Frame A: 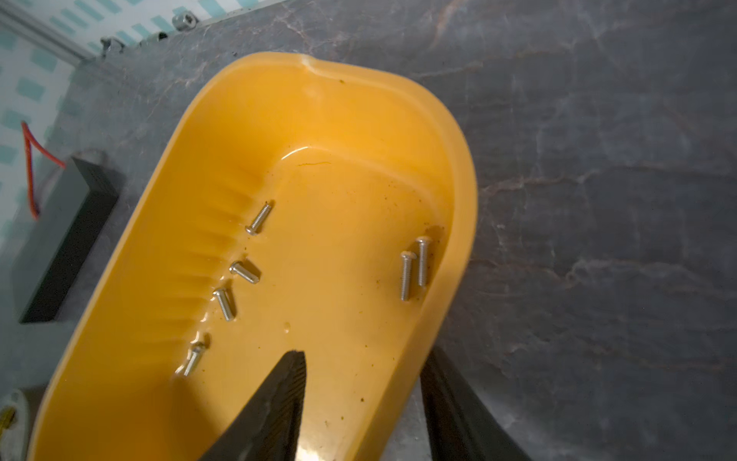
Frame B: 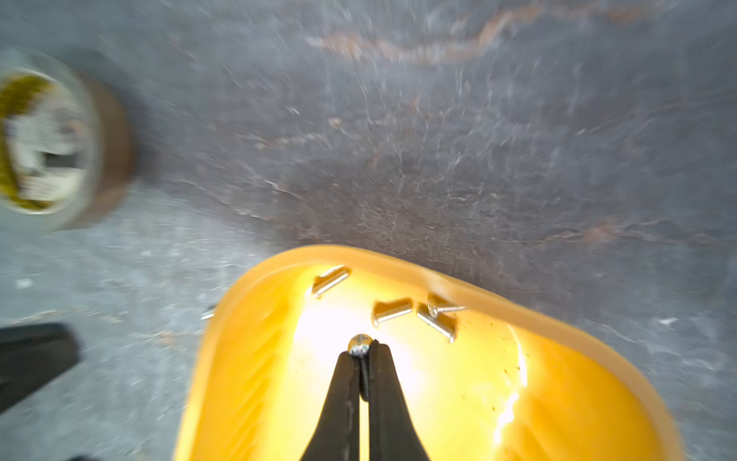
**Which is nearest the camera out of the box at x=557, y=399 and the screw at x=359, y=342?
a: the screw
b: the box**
a: the screw

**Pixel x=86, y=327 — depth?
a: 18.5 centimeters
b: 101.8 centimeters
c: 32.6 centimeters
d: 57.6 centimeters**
a: 18.5 centimeters

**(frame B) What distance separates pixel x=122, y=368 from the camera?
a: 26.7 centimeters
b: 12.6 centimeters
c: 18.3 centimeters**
c: 18.3 centimeters

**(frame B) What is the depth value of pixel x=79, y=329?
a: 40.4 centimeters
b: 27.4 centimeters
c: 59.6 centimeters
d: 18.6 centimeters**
d: 18.6 centimeters

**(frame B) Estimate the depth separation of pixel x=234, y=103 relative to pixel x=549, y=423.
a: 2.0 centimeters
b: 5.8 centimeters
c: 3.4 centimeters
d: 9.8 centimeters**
c: 3.4 centimeters

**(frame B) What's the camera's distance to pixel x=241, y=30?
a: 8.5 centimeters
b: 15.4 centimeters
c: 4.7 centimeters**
b: 15.4 centimeters

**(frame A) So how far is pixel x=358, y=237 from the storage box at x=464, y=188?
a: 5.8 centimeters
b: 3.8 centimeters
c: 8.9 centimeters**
c: 8.9 centimeters

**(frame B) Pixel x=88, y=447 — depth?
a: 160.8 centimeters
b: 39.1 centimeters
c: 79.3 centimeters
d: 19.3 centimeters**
d: 19.3 centimeters

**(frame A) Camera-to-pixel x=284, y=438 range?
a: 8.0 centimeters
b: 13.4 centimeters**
a: 8.0 centimeters

